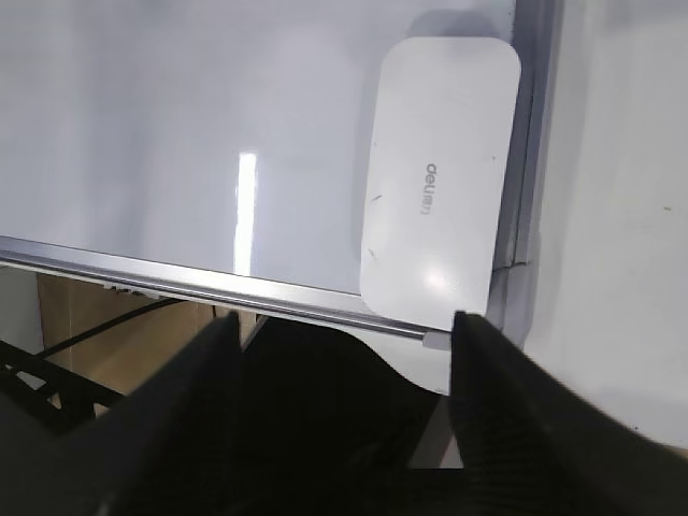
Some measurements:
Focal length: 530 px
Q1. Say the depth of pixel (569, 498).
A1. ~63mm.

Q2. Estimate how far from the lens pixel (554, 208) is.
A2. ~259mm.

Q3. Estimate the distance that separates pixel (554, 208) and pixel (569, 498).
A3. ~215mm.

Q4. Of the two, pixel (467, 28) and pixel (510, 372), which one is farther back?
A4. Pixel (467, 28).

